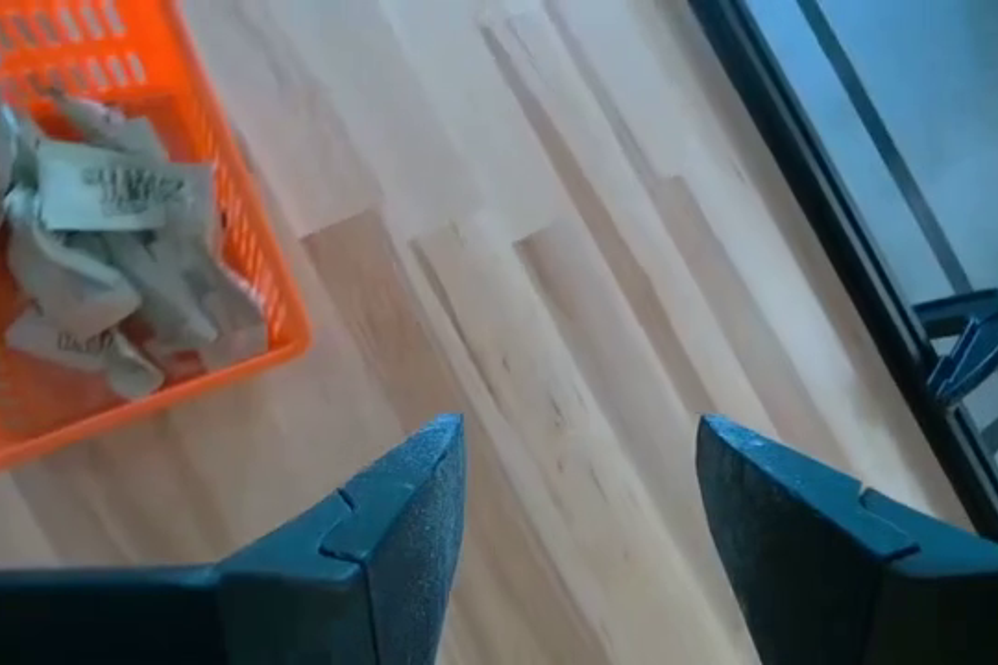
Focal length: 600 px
Question: How far is the stray packet at [109, 191] laterally from where the fingertips are in centimetres? Leave out the unit. Positive means right.
Answer: -16.5

Question: vertical offset of the orange bin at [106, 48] from the tool axis in the gripper's own frame in centimetres? Leave out the unit. Use signs: + is down.
Answer: -7.9

Question: Test item: indicate whether the orange bin is located left or right of the gripper.
Answer: left

Question: To point my fingers straight at the stray packet at [109, 191], up or down in my image?
Answer: up

Question: How far back from the lens is the orange bin in centimetres? Leave out the unit.
Answer: 23.0

Question: How far does the hand need to go straight ahead to be even with the stray packet at [109, 191] in centimetres? Leave out the unit.
Answer: 12.6

